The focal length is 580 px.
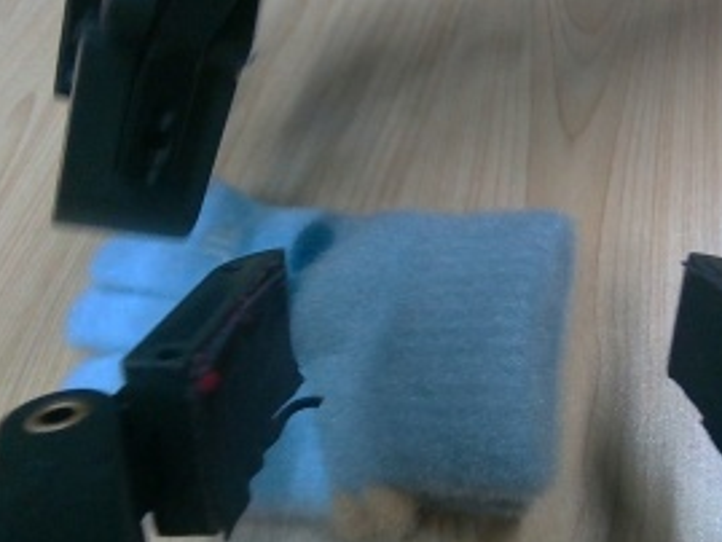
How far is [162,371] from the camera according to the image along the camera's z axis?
6.9 cm

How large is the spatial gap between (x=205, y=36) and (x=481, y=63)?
11.8cm

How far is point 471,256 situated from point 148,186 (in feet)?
0.20

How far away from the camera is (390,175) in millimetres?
177

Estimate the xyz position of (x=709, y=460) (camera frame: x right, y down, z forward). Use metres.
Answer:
(0.072, 0.039, 0.112)

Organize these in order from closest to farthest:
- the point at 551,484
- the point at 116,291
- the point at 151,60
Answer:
the point at 151,60 → the point at 551,484 → the point at 116,291

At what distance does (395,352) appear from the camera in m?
0.12

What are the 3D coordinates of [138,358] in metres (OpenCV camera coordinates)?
(-0.026, 0.010, 0.071)

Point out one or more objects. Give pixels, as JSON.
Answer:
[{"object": "folded light-blue fleece sock", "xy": [425, 352]}]

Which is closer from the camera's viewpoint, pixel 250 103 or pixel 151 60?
pixel 151 60

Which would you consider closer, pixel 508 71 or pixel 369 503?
pixel 369 503

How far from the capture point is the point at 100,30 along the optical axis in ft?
0.31

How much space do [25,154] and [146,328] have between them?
13.3 centimetres

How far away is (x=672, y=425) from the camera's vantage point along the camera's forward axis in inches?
4.61

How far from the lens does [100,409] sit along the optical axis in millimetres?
71

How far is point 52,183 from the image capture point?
226 mm

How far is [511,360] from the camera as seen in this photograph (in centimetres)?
10.4

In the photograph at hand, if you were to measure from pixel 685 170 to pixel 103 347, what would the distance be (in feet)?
0.53
